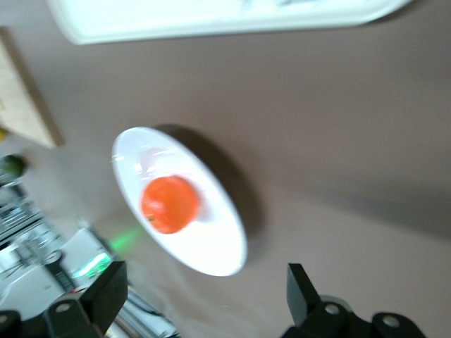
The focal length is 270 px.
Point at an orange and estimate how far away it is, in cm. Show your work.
Pixel: (170, 200)
Edge pixels: (150, 182), (187, 223)
Size in the image = √((187 - 150)² + (223 - 182)²) = 55 px
True size ≈ 6.6 cm
Depth = focal length × true size / size in the image = 270 × 6.6 / 55 = 32.4 cm
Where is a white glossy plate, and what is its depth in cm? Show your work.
Pixel: (212, 246)
Edge pixels: (116, 138), (242, 265)
Size in the image = √((242 - 116)² + (265 - 138)²) = 179 px
True size ≈ 21.4 cm
Depth = focal length × true size / size in the image = 270 × 21.4 / 179 = 32.3 cm
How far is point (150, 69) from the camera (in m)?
0.29
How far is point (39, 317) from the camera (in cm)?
10.4
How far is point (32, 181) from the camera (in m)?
0.97
